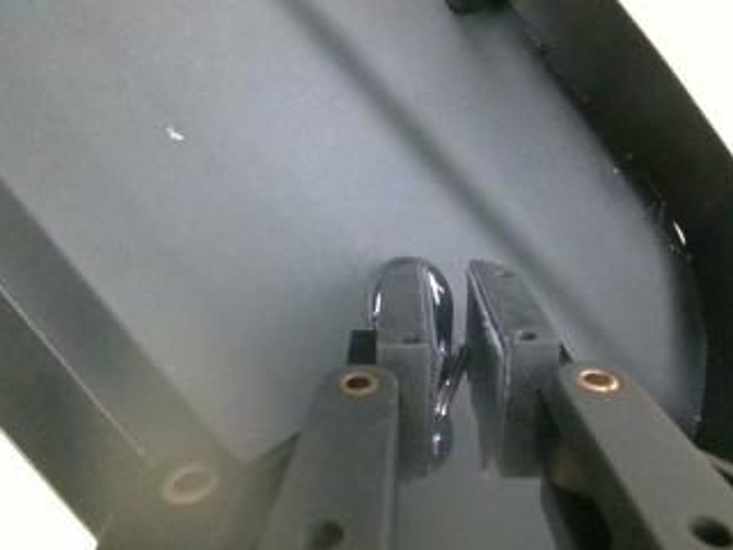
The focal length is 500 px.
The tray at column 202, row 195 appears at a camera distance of 0.130 meters.
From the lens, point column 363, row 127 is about 0.133 meters away.
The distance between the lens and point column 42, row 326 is 0.127 meters.
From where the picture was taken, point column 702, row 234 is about 0.128 meters away.
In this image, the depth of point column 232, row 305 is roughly 0.129 meters.
